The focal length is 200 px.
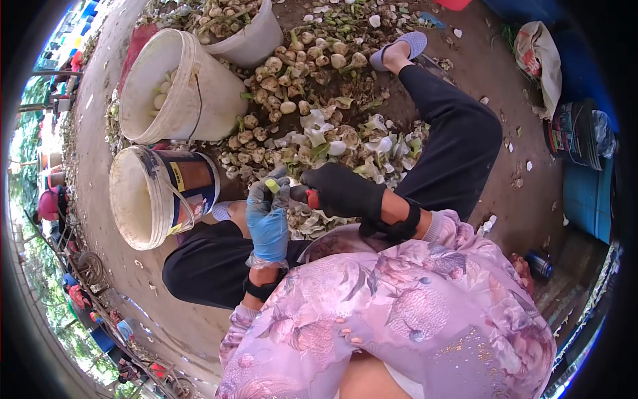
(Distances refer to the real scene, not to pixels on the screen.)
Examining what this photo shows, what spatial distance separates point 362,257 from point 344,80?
552 mm

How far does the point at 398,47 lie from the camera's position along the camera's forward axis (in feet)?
1.485

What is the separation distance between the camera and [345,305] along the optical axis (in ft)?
0.692

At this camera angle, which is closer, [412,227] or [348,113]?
[412,227]

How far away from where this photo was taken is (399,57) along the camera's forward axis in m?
0.450

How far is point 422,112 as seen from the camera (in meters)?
0.410

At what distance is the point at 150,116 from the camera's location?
1.418 ft

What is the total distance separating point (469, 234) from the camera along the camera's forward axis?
23.7cm

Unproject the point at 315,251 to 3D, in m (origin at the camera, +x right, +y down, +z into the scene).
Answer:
(-0.003, 0.084, 0.328)

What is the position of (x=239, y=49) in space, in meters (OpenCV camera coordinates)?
(-0.219, -0.427, 0.430)

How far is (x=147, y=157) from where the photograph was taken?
38.3cm

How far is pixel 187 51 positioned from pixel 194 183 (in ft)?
1.292

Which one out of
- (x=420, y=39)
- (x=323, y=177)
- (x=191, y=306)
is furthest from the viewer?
(x=191, y=306)

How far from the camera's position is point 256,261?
0.909ft

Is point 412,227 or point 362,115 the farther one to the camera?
point 362,115

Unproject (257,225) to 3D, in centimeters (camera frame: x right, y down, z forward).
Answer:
(-7.9, 3.3, 26.3)

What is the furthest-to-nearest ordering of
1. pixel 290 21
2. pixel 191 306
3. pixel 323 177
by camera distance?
pixel 191 306, pixel 290 21, pixel 323 177

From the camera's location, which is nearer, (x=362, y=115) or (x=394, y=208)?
(x=394, y=208)

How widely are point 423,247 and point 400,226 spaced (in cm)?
4.3

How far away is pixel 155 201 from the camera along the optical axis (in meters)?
0.385

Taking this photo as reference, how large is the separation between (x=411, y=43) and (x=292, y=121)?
49.2 centimetres

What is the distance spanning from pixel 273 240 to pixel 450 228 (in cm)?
24.4

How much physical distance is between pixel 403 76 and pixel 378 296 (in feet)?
1.757
